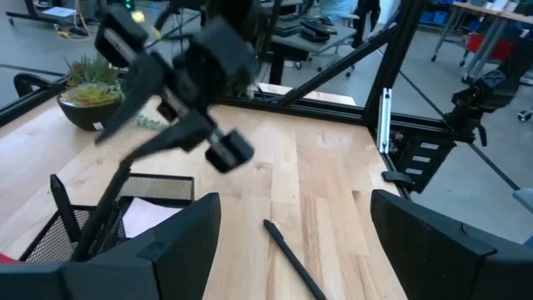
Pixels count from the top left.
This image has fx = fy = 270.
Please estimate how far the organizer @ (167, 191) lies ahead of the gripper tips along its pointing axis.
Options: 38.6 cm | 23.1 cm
23.1 cm
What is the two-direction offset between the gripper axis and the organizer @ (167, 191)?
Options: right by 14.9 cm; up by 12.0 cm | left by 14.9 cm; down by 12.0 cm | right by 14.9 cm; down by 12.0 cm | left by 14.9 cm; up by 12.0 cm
left by 14.9 cm; down by 12.0 cm
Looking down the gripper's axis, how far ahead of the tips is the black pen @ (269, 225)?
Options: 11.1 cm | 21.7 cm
21.7 cm
